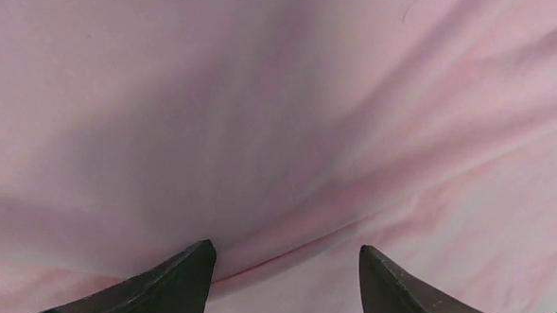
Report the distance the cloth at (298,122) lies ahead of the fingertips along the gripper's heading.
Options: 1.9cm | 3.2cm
3.2cm
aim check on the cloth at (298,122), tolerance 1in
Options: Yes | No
No
